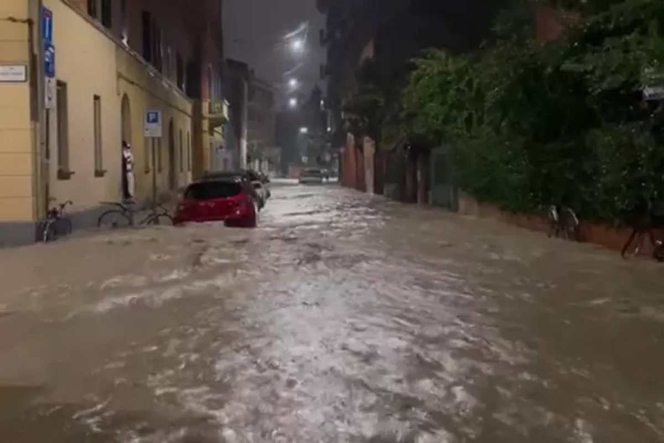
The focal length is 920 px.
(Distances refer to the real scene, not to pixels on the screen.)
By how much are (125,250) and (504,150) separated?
8228 mm

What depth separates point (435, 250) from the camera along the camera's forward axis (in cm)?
1602

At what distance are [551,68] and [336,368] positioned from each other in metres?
10.0

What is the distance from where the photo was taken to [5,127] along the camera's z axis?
1595cm

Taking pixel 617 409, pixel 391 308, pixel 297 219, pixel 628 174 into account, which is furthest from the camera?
pixel 297 219

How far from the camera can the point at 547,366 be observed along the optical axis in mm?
6953

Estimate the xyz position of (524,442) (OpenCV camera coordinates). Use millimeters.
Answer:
(1077, 1231, 5137)

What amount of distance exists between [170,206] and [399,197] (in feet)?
40.5

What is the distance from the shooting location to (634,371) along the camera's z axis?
22.5 feet

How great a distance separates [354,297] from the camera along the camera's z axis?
1027cm

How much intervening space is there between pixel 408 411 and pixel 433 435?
49 cm

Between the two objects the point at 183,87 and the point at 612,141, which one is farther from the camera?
the point at 183,87

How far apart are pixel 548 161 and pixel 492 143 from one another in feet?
12.2

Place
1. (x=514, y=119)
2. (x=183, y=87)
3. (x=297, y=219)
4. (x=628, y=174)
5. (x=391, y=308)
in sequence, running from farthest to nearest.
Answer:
(x=183, y=87) → (x=297, y=219) → (x=514, y=119) → (x=628, y=174) → (x=391, y=308)

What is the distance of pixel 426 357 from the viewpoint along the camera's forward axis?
7277 millimetres

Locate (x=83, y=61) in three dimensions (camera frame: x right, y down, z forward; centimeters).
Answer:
(-551, -355, 2038)

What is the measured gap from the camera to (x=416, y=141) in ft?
113

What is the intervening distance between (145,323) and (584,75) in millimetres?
9279

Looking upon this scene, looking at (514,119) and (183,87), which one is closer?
(514,119)

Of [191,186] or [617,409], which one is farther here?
[191,186]

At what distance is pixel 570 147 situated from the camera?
650 inches

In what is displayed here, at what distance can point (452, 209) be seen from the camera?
29969 mm

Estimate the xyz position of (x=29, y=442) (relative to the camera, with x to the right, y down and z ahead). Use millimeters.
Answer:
(-1707, 1246, 5184)
